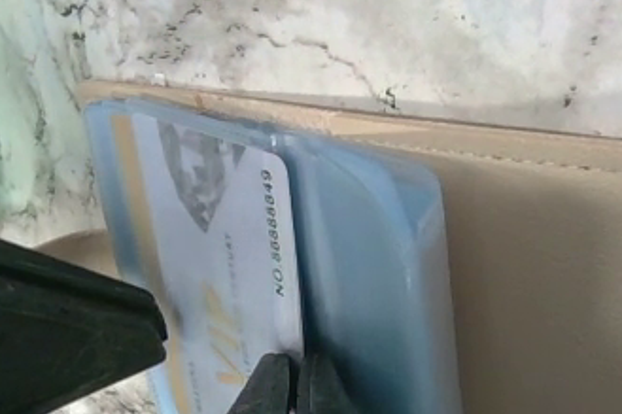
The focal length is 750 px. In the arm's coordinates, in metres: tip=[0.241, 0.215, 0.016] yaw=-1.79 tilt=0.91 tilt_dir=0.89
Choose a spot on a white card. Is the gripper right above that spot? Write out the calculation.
White card: at (224, 258)
Where the gripper would land: (325, 356)
Gap right in the picture ~ -0.022 m
Gap up in the picture ~ 0.018 m
Picture right, in the arm's axes = (cos(yaw), sin(yaw)) = (cos(-1.79), sin(-1.79)) = (-0.217, -0.976)
Picture up, in the arm's axes = (-sin(yaw), cos(yaw)) = (0.976, -0.217)
Move = gap right * picture right + gap up * picture up = -0.022 * (-0.217, -0.976) + 0.018 * (0.976, -0.217) = (0.022, 0.018) m
New position = tip + move = (0.241, 0.215) + (0.022, 0.018) = (0.263, 0.233) m
Distance to move = sqrt(0.022**2 + 0.018**2) = 0.028 m
Lined up (within 0.02 m)? 0.028 >= 0.02, so no
